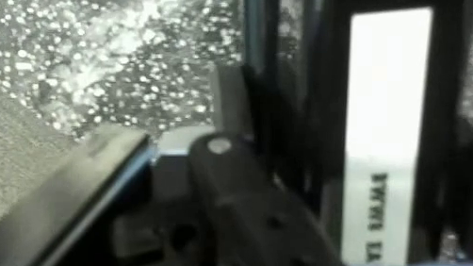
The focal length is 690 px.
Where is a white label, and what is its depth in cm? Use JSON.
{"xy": [388, 40], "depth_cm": 10.9}
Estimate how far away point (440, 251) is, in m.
0.135
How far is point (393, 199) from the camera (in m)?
0.124
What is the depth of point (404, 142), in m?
0.118
